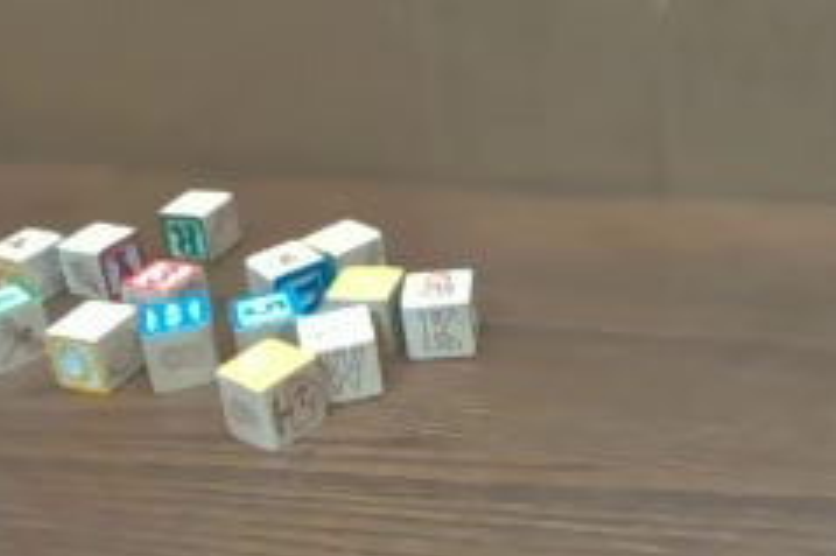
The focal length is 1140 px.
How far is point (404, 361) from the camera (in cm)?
51.1
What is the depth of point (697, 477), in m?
0.413
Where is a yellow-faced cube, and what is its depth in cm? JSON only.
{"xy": [96, 337], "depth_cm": 50.2}
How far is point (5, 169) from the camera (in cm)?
81.8
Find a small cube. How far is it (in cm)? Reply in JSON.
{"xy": [267, 379], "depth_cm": 45.2}
